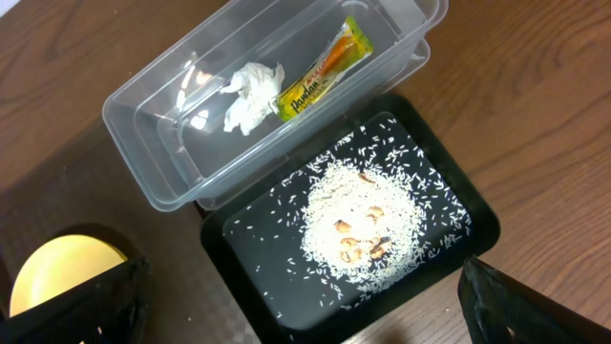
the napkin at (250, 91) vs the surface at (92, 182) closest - the napkin at (250, 91)
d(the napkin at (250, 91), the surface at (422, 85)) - 19.7 cm
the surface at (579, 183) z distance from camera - 32.0 cm
